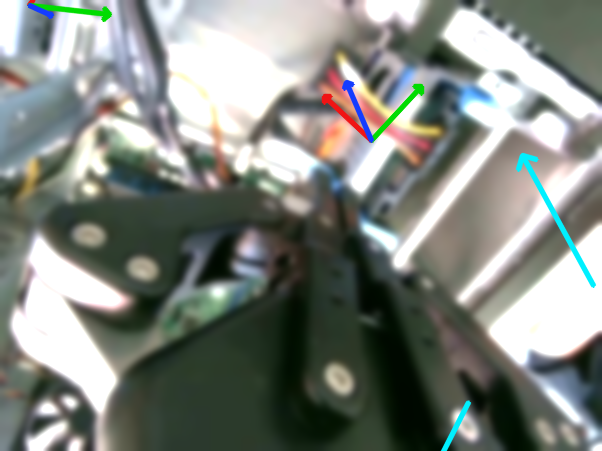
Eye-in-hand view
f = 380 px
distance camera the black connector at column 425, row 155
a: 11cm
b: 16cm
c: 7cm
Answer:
b
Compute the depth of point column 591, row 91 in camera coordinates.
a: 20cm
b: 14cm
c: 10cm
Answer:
b
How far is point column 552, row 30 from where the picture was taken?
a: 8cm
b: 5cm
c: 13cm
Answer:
c
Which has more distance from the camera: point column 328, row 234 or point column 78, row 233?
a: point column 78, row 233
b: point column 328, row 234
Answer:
b
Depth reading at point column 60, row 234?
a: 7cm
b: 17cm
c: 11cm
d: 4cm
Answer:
a
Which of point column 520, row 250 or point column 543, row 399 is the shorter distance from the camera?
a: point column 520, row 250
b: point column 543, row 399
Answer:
b
